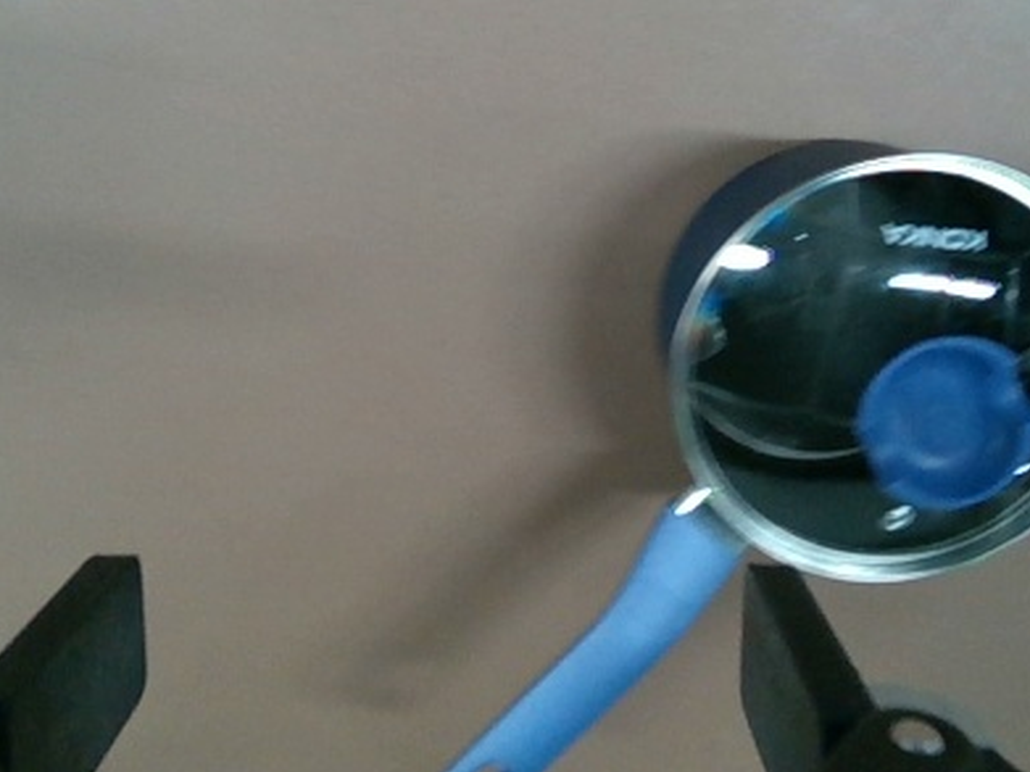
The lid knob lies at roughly 34.3 cm from the camera.
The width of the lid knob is 5.7 cm.
